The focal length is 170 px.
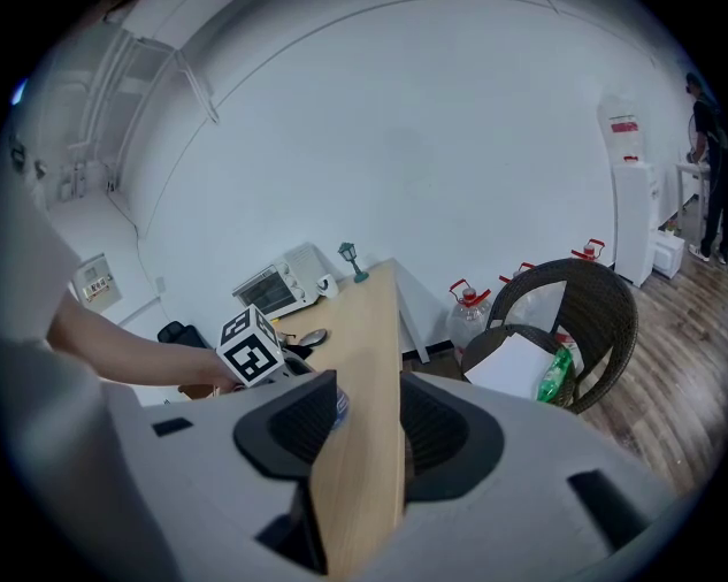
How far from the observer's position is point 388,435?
0.196m

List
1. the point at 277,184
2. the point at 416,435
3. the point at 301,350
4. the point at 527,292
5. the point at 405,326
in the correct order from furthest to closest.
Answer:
the point at 405,326
the point at 277,184
the point at 527,292
the point at 301,350
the point at 416,435

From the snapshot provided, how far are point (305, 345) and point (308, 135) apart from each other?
954 millimetres

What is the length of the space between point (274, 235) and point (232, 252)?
0.392 meters

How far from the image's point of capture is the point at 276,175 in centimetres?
76.8

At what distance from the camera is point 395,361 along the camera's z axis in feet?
1.004

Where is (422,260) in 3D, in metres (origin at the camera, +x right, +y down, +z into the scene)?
(0.302, -0.157, 0.856)

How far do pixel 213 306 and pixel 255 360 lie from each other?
163.0cm

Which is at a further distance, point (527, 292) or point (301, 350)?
point (527, 292)

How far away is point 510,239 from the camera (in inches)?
28.63

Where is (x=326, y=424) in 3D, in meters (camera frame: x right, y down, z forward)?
(-0.023, 0.082, 0.089)

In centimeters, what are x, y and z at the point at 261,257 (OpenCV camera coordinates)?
(-64.4, -21.1, 98.9)

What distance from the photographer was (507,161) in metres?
0.569

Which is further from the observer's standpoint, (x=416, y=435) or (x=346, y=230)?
(x=346, y=230)

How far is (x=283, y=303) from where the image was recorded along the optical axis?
0.789 meters

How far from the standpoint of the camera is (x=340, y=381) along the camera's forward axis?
0.323m

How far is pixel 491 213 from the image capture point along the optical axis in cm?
69.6

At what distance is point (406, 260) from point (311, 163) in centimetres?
69.4

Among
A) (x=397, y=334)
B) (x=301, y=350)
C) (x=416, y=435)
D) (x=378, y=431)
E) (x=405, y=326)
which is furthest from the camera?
(x=405, y=326)

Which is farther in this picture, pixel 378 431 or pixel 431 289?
pixel 431 289

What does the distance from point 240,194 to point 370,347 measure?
44.54 inches

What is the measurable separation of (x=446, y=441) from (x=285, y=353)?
0.296 m

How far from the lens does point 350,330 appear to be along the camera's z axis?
0.471 metres
